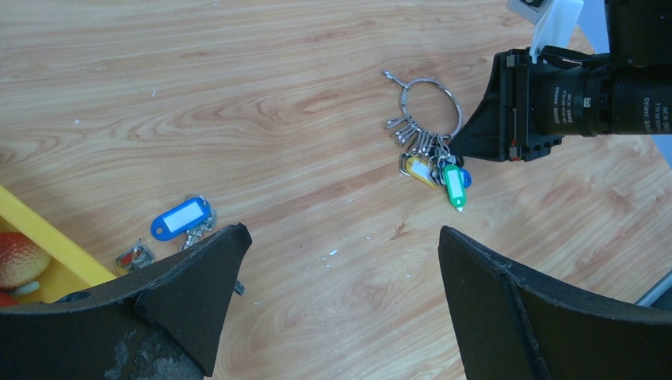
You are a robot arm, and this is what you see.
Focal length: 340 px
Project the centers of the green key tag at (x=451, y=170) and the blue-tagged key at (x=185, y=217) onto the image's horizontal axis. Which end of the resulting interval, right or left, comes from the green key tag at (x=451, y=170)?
right
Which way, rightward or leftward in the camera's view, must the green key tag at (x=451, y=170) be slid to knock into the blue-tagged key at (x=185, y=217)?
leftward
